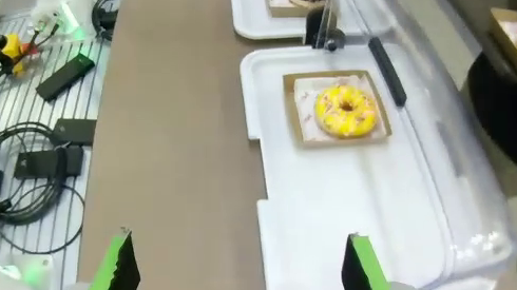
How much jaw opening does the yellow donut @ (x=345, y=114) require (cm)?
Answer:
Probably around 9.2cm.
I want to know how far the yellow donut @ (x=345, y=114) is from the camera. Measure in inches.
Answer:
The camera is 21.1in from the yellow donut @ (x=345, y=114).
